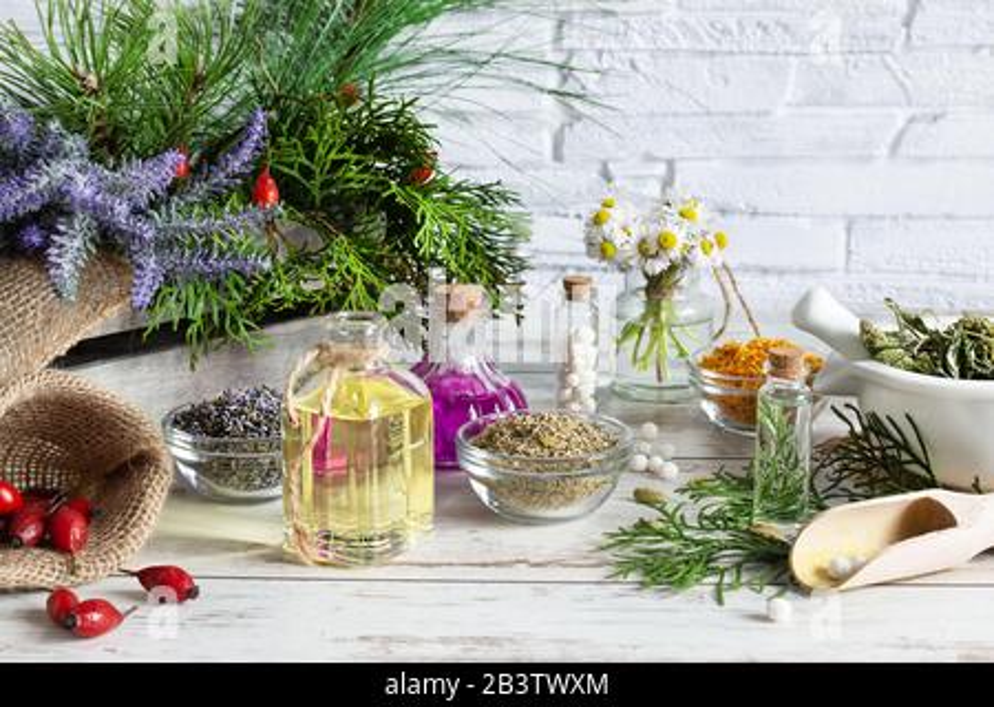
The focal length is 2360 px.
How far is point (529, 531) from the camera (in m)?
0.918
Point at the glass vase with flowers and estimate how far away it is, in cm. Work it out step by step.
Position in the image: (661, 290)
Opposite edges: (659, 202), (663, 401)
Size in pixels = sqrt((663 - 659)^2 + (401 - 202)^2) = 199 px
Actual size ≈ 9.2 cm
Distance = focal length * actual size / size in pixels = 2360 * 9.2 / 199 = 109.1 cm
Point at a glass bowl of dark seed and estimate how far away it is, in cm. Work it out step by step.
Position in the image: (544, 462)
Opposite edges: (460, 465), (628, 460)
Size in pixels = sqrt((628 - 460)^2 + (465 - 460)^2) = 168 px
Actual size ≈ 6.5 cm
Distance = focal length * actual size / size in pixels = 2360 * 6.5 / 168 = 91.3 cm
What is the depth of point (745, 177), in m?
1.402
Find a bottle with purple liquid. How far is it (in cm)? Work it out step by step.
Position in the image: (462, 372)
Opposite edges: (458, 467), (460, 286)
Size in pixels = sqrt((460 - 458)^2 + (467 - 286)^2) = 181 px
Actual size ≈ 7.6 cm
Distance = focal length * actual size / size in pixels = 2360 * 7.6 / 181 = 99.1 cm
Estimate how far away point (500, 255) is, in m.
1.065
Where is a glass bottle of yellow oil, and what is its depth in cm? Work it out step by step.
Position in the image: (356, 449)
Opposite edges: (356, 314), (356, 564)
Size in pixels = 564 - 314 = 250 px
Actual size ≈ 9.3 cm
Distance = focal length * actual size / size in pixels = 2360 * 9.3 / 250 = 87.8 cm
